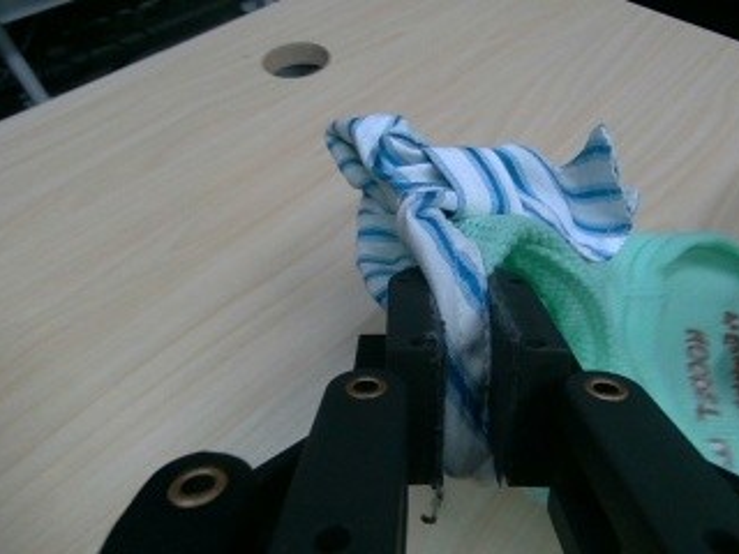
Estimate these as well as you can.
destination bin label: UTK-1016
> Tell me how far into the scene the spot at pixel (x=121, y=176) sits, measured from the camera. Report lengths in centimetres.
31 cm.
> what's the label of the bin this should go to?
UTK-1016
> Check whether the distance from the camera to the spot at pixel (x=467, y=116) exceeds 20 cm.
yes
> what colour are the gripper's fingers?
the gripper's fingers are black.
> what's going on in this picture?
a black gripper is pinching a striped cloth over a wood-grain table, with a mint green fabric item beside it.
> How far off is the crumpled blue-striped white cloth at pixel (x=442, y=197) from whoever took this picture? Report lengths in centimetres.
Depth: 12 cm.
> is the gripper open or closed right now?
closed on some cloth
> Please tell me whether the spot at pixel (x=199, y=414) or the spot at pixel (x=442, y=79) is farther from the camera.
The spot at pixel (x=442, y=79) is the more distant one.
